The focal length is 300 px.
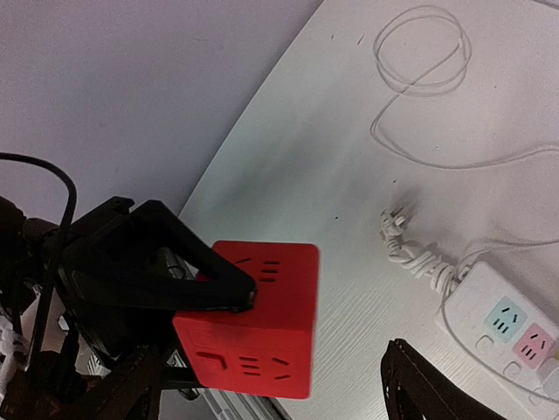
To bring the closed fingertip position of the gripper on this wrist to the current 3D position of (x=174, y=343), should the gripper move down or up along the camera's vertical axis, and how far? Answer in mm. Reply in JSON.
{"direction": "down", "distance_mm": 32}

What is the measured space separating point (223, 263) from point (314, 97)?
0.409 meters

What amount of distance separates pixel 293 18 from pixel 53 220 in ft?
2.030

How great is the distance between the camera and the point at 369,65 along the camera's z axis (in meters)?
0.413

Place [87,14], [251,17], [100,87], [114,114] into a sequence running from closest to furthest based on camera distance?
[87,14] → [100,87] → [114,114] → [251,17]

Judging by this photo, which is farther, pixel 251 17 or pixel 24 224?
pixel 251 17

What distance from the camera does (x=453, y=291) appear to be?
25.6cm

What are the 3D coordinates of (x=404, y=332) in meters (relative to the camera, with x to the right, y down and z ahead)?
(0.148, 0.138, 0.298)

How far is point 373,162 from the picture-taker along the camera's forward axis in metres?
0.377

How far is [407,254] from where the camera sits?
31.7 cm

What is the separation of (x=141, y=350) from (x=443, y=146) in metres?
0.365

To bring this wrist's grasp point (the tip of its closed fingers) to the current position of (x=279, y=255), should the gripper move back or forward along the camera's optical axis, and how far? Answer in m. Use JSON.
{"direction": "forward", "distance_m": 0.050}

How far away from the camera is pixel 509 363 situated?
196mm

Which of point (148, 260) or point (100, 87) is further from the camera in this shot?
point (100, 87)

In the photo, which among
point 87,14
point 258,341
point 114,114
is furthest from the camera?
point 114,114

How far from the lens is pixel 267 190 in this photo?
1.578 ft

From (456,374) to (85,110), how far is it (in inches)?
24.53

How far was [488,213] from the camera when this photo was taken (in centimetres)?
27.1

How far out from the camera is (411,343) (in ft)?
0.950

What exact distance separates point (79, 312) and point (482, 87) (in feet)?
1.493

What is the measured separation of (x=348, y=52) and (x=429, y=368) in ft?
1.613

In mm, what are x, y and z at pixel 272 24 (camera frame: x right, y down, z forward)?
(-1, -362, 508)

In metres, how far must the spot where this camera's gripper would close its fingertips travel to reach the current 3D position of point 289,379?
0.039

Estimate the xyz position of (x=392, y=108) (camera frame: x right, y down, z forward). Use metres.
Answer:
(0.164, -0.139, 0.375)

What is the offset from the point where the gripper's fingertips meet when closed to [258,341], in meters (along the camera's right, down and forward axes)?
(-0.005, 0.000, 0.019)

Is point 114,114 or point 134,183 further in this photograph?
point 134,183

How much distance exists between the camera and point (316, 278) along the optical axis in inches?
5.09
